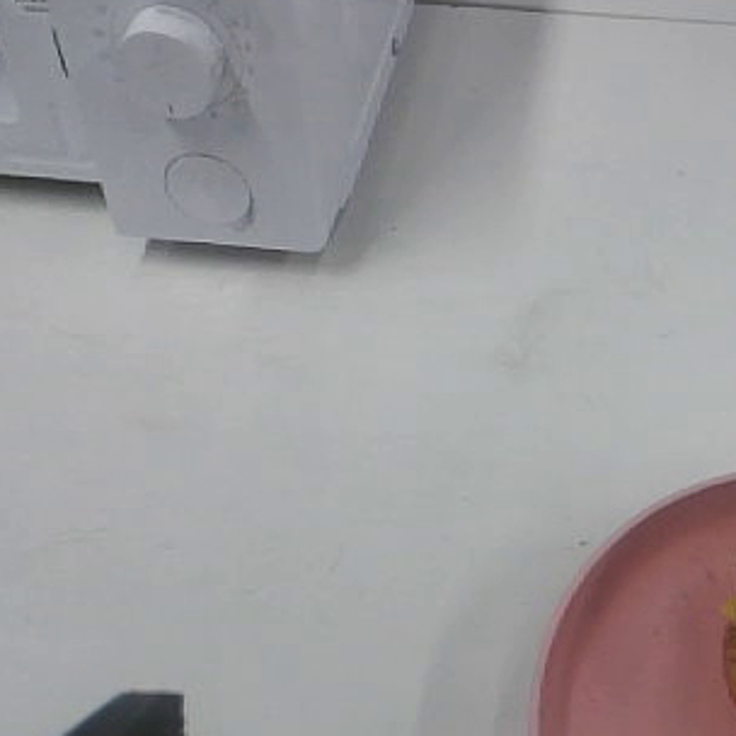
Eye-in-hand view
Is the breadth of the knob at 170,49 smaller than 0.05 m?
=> yes
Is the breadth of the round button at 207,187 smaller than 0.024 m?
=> no
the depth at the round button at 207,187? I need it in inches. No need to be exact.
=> 20 in
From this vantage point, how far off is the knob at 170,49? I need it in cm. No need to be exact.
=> 43 cm
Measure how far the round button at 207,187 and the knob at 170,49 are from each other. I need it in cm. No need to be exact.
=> 7 cm
